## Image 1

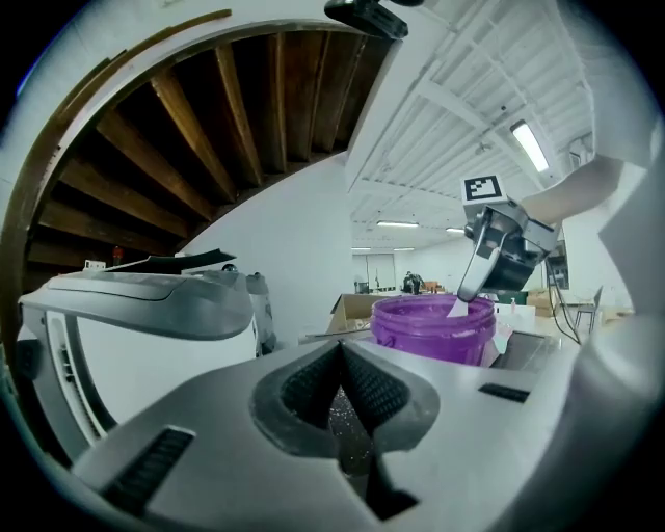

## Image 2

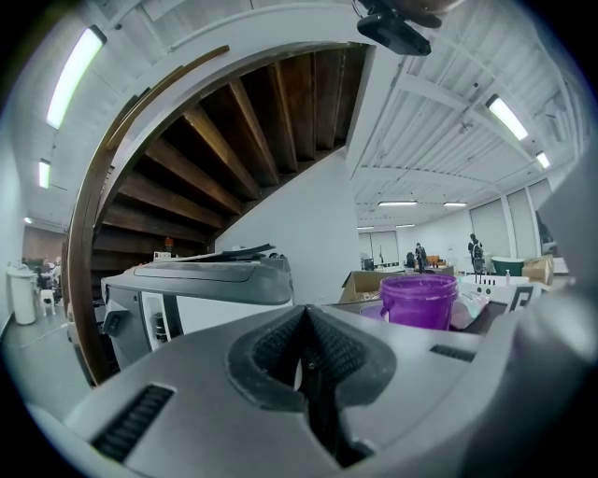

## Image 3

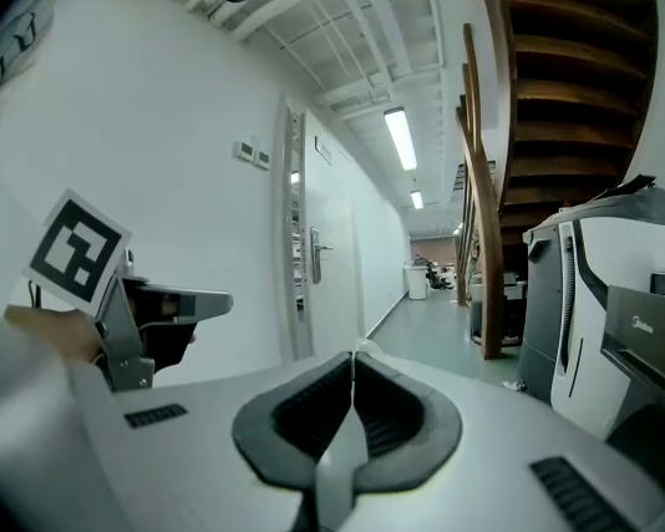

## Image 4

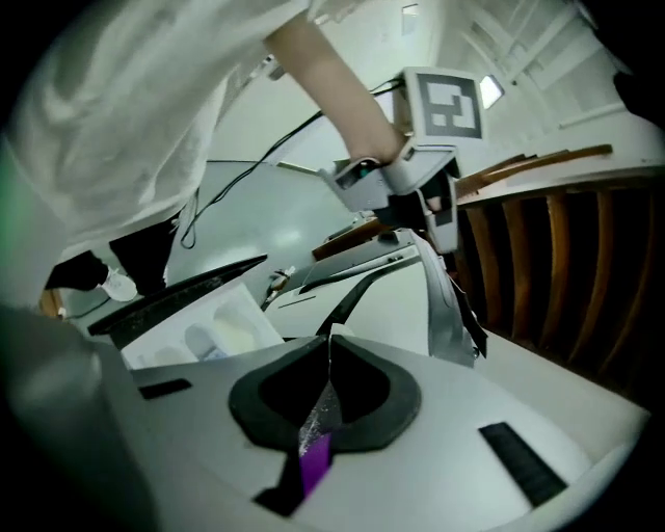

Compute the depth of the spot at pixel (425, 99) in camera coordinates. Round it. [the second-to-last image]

1.4 m

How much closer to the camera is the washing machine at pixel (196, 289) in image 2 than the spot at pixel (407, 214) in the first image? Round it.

3.3 m

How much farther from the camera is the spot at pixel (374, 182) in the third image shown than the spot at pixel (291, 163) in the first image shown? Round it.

1.3 m

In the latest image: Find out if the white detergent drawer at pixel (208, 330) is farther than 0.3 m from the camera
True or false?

false

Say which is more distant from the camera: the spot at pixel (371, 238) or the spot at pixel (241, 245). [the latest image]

the spot at pixel (371, 238)

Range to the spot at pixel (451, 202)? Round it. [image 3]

3.2 m

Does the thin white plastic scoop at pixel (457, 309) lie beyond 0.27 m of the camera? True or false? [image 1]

false

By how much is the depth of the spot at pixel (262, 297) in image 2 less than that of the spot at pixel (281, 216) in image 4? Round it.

1.3 m

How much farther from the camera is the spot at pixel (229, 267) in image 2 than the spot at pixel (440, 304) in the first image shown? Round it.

0.1 m

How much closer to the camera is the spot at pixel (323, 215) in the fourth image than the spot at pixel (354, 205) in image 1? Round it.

0.8 m

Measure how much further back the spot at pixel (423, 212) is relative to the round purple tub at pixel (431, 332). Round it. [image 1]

3.3 m

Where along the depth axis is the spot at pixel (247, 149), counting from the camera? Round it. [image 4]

1.1 m

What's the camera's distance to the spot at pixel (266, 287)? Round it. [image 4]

1.2 m

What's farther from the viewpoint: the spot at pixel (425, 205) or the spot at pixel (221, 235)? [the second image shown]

the spot at pixel (425, 205)

